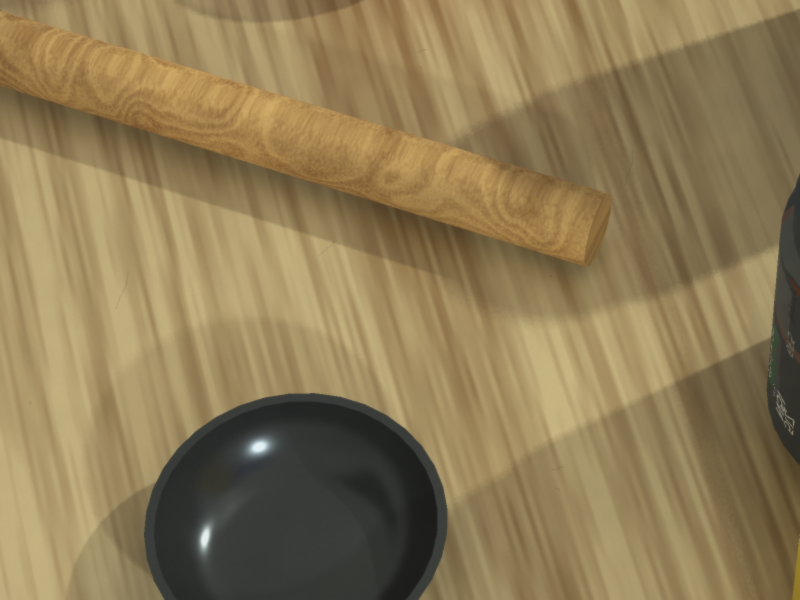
From the viewpoint of this photo, the bowl located at 297,506 is 875 millimetres away.
Going straight from the bowl located at 297,506 to the surface at 549,494 covers 78 millimetres.
The z-distance from the camera to the surface at 333,451 is 879 millimetres.
